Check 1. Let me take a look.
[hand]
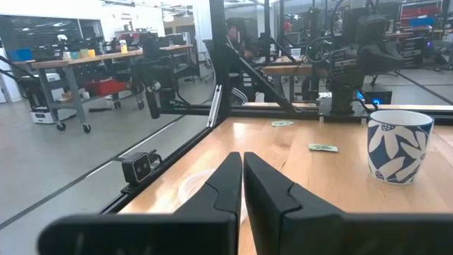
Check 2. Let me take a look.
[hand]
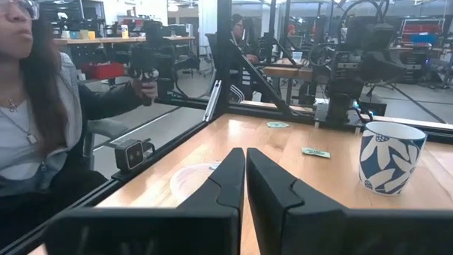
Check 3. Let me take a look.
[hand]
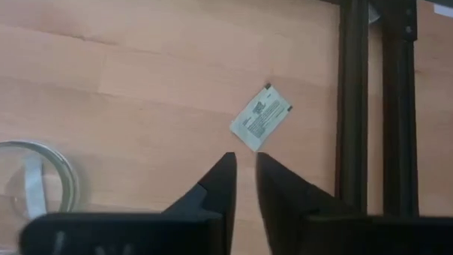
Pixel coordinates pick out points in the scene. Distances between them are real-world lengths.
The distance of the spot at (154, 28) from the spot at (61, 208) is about 0.2 m.
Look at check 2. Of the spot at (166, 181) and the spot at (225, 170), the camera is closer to the spot at (225, 170).
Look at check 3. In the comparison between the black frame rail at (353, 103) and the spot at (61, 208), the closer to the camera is the spot at (61, 208).
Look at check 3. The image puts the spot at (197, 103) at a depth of 0.2 m.
